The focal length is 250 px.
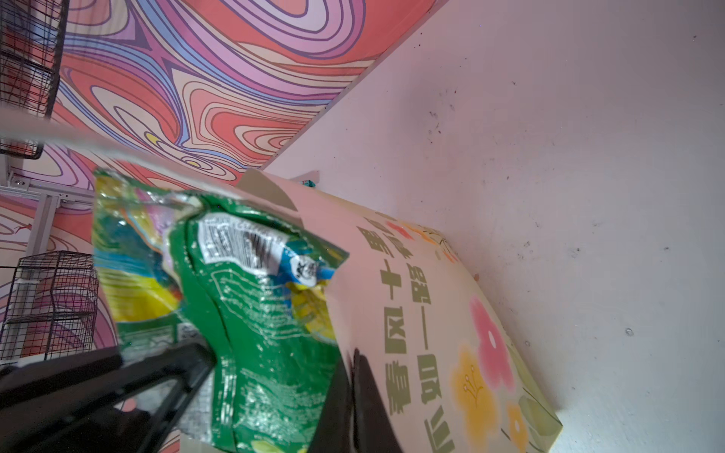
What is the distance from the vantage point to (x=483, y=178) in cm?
31.8

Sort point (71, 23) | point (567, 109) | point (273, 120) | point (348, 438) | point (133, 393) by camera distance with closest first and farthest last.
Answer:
1. point (348, 438)
2. point (133, 393)
3. point (567, 109)
4. point (71, 23)
5. point (273, 120)

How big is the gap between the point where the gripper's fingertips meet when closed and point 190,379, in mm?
75

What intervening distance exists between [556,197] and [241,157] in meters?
0.683

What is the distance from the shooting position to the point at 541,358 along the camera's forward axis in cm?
25.6

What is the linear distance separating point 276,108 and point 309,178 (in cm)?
17.1

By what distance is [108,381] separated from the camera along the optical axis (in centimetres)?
10.4

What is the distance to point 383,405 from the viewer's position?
0.069m

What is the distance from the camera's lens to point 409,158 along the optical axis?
0.392 metres

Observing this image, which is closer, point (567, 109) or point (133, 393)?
point (133, 393)

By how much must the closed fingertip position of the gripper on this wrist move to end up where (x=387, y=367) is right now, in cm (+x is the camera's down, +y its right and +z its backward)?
(0.1, 1.7, -0.5)

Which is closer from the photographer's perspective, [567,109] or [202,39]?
[567,109]

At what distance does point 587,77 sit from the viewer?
0.870 ft

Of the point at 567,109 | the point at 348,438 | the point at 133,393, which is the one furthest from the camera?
the point at 567,109

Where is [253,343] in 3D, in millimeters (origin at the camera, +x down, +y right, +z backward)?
(44, -38, -102)

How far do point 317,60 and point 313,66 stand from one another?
14mm

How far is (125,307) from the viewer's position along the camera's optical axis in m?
0.111

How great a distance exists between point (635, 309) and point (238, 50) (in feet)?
2.025

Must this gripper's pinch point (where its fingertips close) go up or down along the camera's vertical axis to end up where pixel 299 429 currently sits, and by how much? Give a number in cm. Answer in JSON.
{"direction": "down", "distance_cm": 2.6}

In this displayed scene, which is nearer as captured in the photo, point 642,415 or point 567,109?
point 642,415

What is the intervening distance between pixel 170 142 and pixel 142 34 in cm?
24.9

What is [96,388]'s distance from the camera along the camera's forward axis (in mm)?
101

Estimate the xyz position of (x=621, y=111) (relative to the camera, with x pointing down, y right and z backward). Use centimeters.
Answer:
(-10.4, 26.5, -24.5)

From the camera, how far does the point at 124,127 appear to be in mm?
555

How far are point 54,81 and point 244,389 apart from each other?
0.573 metres

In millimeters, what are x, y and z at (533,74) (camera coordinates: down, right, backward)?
(-167, 219, -298)

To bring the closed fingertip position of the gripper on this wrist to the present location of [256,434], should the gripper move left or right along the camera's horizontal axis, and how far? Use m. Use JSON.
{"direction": "left", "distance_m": 0.038}
